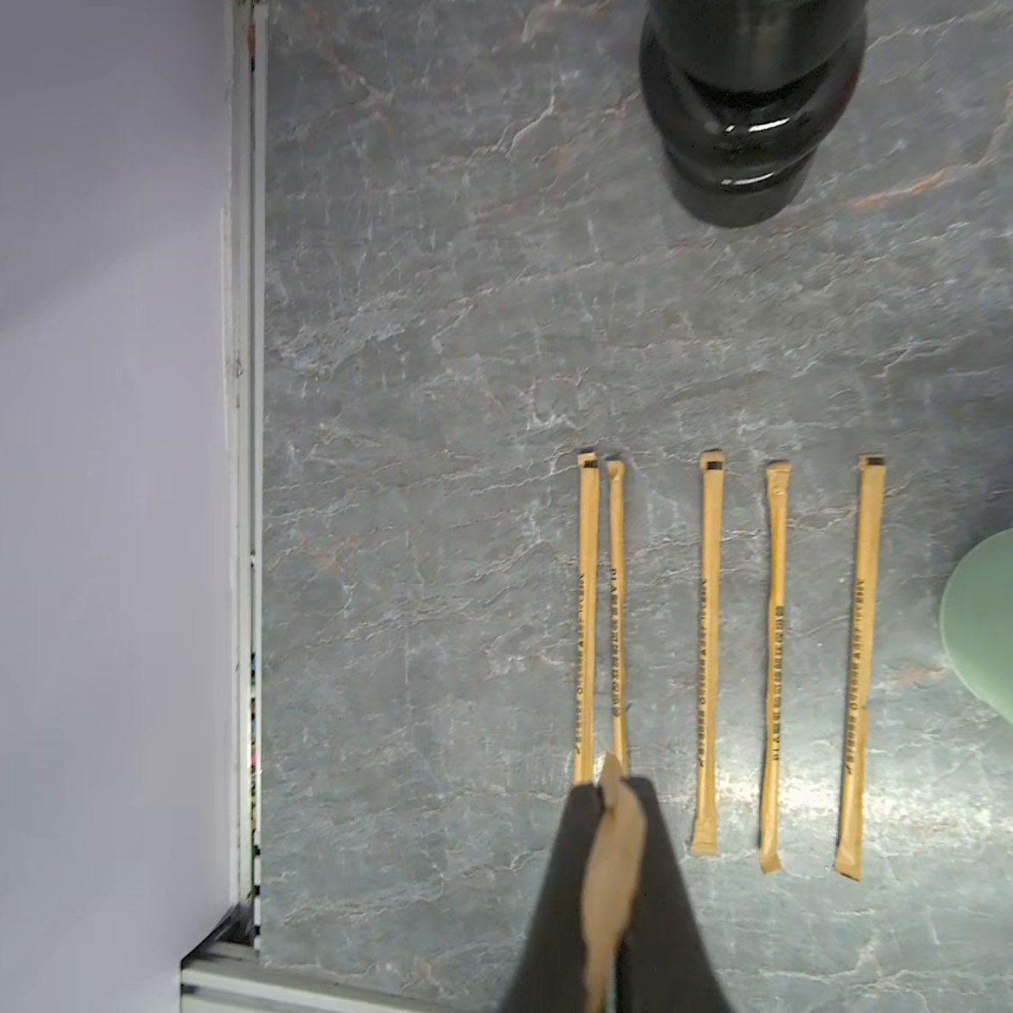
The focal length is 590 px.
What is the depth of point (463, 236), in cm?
39.5
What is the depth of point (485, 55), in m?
0.391
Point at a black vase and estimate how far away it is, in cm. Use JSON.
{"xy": [752, 43], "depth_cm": 21.0}
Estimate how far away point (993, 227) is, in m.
0.340
